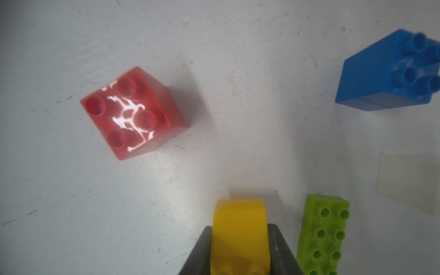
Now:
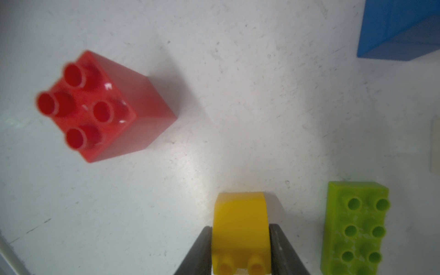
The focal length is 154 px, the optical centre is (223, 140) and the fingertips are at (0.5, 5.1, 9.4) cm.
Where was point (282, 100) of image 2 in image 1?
[279, 125]
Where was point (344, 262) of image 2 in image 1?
[314, 259]
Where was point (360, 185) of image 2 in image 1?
[330, 199]
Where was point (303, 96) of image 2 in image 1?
[295, 125]
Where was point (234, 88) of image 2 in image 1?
[242, 110]
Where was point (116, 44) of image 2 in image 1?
[142, 54]
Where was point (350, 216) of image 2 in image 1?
[321, 222]
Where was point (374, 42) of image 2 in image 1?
[347, 96]
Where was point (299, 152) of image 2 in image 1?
[287, 168]
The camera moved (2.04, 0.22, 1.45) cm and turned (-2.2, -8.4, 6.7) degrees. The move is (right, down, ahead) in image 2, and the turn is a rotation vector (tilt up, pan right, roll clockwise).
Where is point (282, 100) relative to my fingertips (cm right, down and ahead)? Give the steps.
Match in image 1: (279, 125)
Lens distortion: small
Without the rotation = (279, 125) rotated by (2.2, 8.4, -6.7) degrees = (304, 109)
Parallax in x = 304 - 282 = 22 px
Pixels from centre = 304 - 223 = 81 px
Depth = (focal length * move right - pixels from centre * move ahead) / parallax = (154 * 2.04 - 81 * 1.45) / 22 = (314.16 - 117.45) / 22 = 196.71 / 22 = 8.9 cm
Right of the camera = (x - centre x) * depth / focal length = (282 - 223) * 8.9 / 154 = 3.4 cm
Down from the camera = (y - centre y) * depth / focal length = (100 - 140) * 8.9 / 154 = -2.3 cm
From the fingertips = (right, down, depth) - fingertips = (3.4, -2.3, 8.9) - (0.5, 5.1, 9.4) = (2.9, -7.4, -0.5) cm
Is that point where the fingertips would close? no
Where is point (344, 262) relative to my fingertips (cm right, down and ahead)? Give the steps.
Match in image 1: (314, 259)
Lens distortion: small, but non-square pixels can throw off triangulation
Depth ~ 8.9 cm
Right of the camera ~ 7.0 cm
Down from the camera ~ 6.6 cm
From the fingertips = (right, down, depth) - fingertips = (7.0, 6.6, 8.9) - (0.5, 5.1, 9.4) = (6.5, 1.5, -0.5) cm
Is that point where the fingertips would close? no
